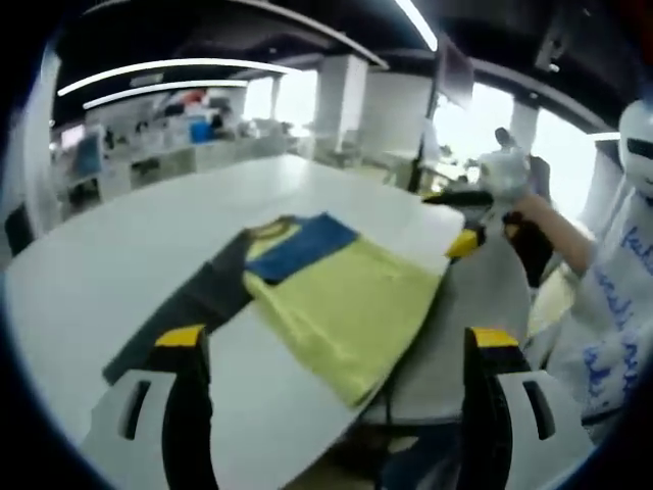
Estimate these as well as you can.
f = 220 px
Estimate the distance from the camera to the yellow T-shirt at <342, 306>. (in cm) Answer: 35.8 centimetres.
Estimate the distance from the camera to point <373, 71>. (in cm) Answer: 415.2 centimetres.
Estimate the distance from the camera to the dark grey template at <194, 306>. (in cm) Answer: 29.8 centimetres.
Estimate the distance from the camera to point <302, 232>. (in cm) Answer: 55.3 centimetres.
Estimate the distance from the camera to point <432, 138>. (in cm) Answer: 105.6 centimetres.
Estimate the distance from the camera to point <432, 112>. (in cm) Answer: 104.9 centimetres.
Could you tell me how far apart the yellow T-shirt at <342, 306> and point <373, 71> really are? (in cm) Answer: 576.1 centimetres.
